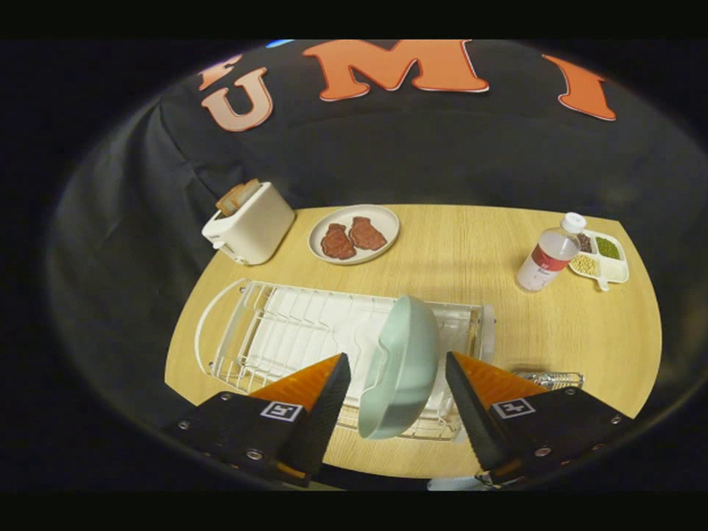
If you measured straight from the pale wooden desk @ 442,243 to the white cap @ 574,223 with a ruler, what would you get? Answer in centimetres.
~26.0 cm.
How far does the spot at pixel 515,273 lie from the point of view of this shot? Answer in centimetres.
~34.3 cm.
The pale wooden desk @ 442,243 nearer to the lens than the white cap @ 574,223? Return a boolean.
False
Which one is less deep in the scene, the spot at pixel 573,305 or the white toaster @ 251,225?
The spot at pixel 573,305.
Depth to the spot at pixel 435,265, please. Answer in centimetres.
~40.9 cm.
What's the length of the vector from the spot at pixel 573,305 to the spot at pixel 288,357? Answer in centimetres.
~49.7 cm.
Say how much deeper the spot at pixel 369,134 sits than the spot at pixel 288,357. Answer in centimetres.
~7.5 cm.
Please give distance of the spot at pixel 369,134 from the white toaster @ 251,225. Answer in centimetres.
~33.5 cm.
